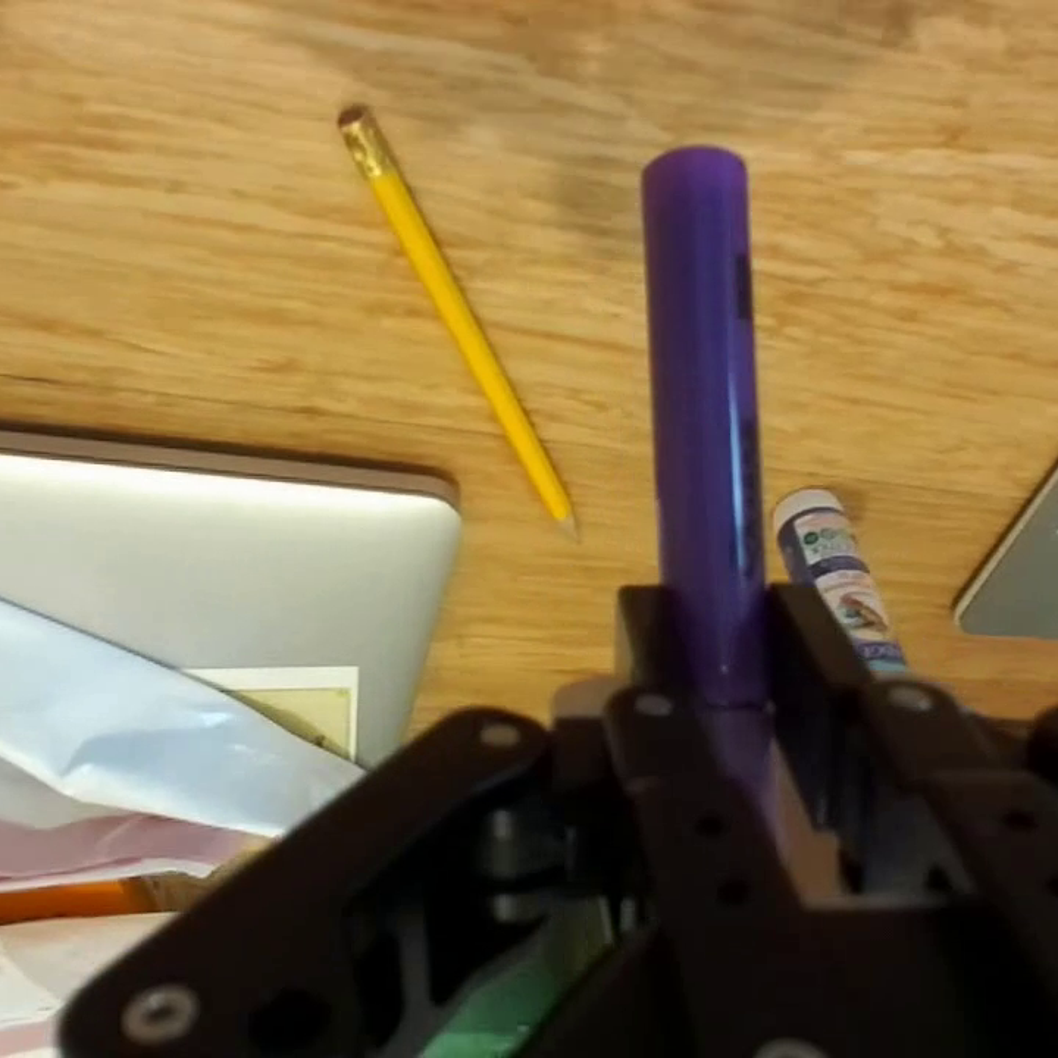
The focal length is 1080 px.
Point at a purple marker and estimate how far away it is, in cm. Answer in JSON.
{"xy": [710, 516], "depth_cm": 16.7}
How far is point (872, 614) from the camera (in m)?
0.301
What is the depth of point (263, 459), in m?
0.308
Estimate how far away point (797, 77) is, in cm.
24.1
